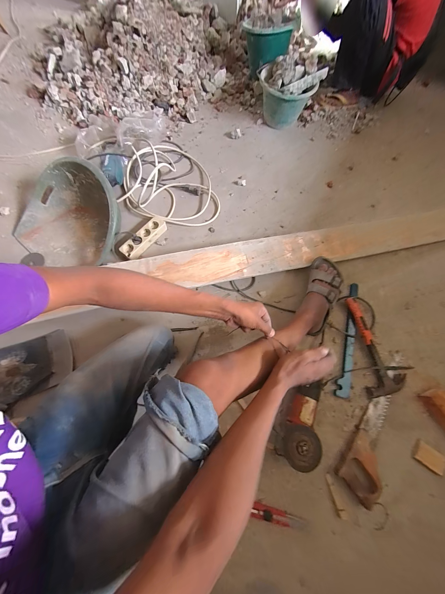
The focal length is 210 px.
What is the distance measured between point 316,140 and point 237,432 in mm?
1329

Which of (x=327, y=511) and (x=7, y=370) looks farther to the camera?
(x=7, y=370)

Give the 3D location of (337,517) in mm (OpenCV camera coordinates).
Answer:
(297, 569, 546)

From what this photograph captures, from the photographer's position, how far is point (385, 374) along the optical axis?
65.0 cm

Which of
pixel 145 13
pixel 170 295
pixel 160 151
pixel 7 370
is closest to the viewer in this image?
pixel 170 295

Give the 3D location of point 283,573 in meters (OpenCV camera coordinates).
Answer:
(0.148, 0.670, 0.514)

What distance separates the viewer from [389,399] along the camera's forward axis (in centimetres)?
64.8

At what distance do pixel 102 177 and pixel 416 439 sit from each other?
1.270 metres

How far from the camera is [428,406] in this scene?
2.088 ft

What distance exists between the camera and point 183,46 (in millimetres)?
1147

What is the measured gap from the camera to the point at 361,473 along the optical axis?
56.1cm

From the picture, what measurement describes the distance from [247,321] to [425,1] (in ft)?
4.842

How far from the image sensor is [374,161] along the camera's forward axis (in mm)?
1024

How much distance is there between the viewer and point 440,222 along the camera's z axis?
867mm

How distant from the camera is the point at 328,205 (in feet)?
3.016

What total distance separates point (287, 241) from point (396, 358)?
20.97 inches

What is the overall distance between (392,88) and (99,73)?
1464mm

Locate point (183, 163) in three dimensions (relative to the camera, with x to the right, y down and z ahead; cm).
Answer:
(-18.6, -63.1, 100.7)

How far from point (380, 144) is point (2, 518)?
1654 millimetres

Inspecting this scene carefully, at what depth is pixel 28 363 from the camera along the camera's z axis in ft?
2.188

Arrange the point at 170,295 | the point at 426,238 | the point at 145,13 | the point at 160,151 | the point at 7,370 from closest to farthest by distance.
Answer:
1. the point at 170,295
2. the point at 7,370
3. the point at 426,238
4. the point at 160,151
5. the point at 145,13

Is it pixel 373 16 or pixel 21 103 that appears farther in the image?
pixel 21 103

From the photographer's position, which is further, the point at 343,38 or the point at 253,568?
the point at 343,38
